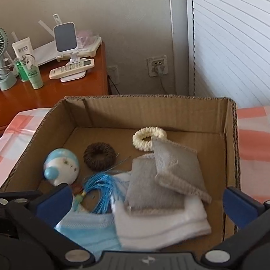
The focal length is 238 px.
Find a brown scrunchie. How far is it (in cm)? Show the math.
Pixel: (99, 156)
Edges: (83, 160), (117, 153)
Apparent span = sqrt((117 - 83)^2 + (160 - 153)^2) = 35 px
Physical span ≈ 4.7 cm
Depth = focal length * physical span / apparent span = 238 * 4.7 / 35 = 32.0 cm
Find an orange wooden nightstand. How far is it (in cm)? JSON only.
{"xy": [89, 80], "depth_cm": 63.5}
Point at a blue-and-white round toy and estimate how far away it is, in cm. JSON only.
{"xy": [61, 164], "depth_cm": 27.4}
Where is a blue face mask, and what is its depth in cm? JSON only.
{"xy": [89, 229], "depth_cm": 20.7}
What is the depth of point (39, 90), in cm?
63.8
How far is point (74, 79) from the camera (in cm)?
64.4
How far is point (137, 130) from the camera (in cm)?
34.3
